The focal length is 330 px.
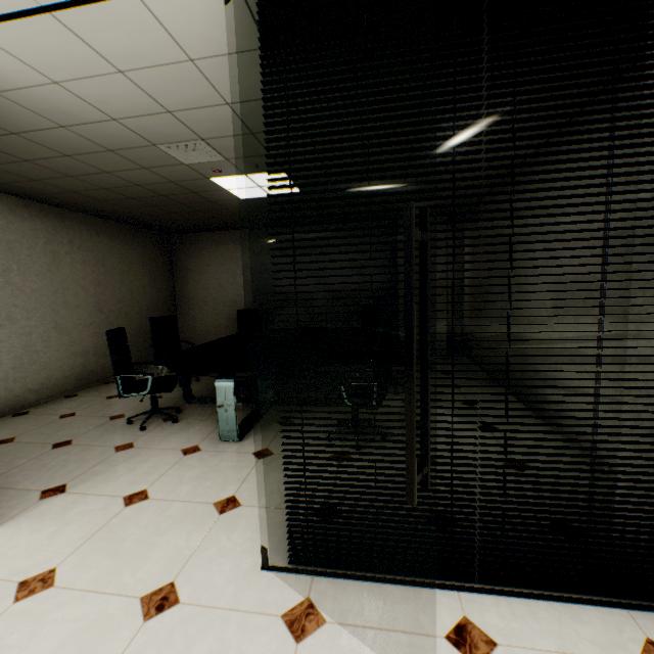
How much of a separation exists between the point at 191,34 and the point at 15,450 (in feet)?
13.6

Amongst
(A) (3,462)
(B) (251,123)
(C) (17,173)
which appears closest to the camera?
(B) (251,123)

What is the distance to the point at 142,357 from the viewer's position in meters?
7.00

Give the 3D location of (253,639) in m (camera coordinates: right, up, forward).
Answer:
(-0.33, -1.40, 1.47)

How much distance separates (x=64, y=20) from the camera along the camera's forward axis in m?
1.73

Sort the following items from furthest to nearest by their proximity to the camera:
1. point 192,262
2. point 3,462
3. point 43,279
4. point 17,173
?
point 192,262, point 43,279, point 17,173, point 3,462

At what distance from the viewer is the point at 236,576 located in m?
1.79

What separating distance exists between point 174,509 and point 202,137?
3186 mm

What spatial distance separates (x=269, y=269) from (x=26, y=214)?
4.22 m

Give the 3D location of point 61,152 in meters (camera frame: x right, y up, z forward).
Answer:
(-2.66, 1.75, 3.29)

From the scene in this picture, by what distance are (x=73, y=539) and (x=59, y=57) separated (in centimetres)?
302

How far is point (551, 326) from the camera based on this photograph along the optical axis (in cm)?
343

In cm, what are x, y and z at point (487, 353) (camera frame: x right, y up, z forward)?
(270, -44, 549)

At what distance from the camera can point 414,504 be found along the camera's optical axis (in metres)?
1.11

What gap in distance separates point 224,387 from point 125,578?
66.3 inches

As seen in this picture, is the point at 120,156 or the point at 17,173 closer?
the point at 120,156

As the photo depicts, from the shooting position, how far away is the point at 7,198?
4512 mm

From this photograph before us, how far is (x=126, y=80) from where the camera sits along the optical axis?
2219 mm

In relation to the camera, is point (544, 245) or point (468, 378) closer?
point (468, 378)

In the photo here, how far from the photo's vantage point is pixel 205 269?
7.95m

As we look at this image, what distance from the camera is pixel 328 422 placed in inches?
150

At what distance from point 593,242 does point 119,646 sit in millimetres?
4011

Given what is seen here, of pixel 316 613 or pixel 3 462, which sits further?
pixel 3 462
